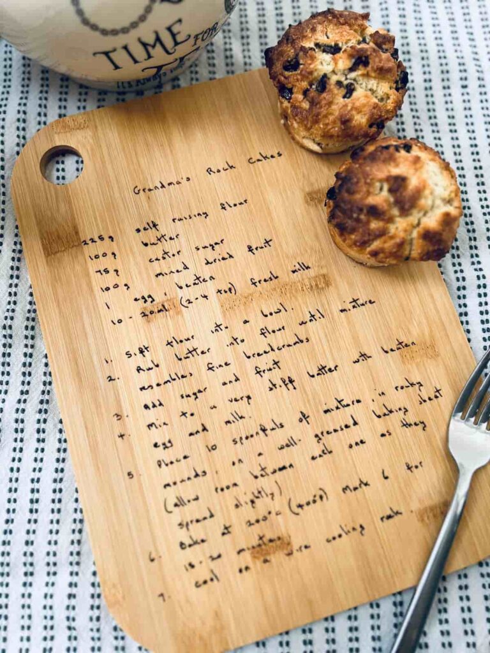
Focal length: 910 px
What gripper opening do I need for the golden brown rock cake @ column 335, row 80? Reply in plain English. About 7.6 centimetres across.
